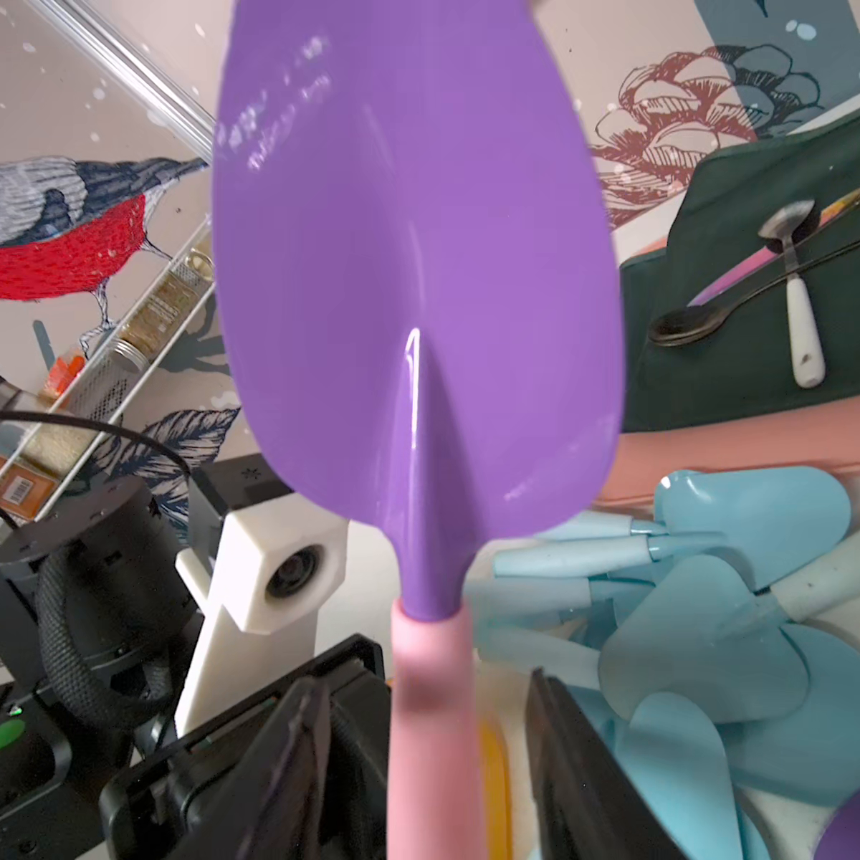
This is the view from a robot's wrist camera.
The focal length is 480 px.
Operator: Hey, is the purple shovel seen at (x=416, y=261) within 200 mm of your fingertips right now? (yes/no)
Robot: yes
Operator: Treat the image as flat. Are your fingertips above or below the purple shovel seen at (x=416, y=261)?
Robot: below
